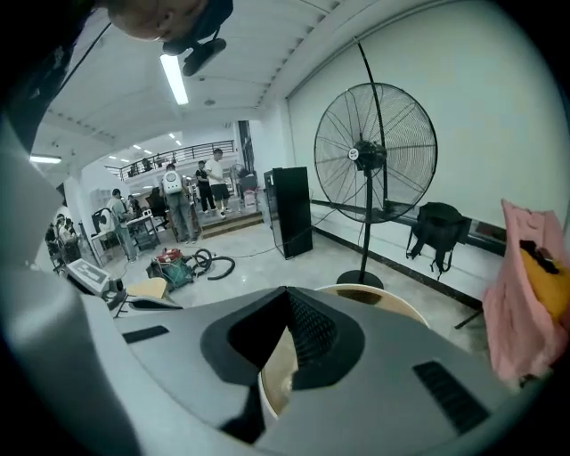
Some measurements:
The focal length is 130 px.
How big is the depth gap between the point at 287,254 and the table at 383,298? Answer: 117 centimeters.
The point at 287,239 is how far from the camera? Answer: 160 centimeters.
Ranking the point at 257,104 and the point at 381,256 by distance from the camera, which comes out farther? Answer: The point at 257,104.
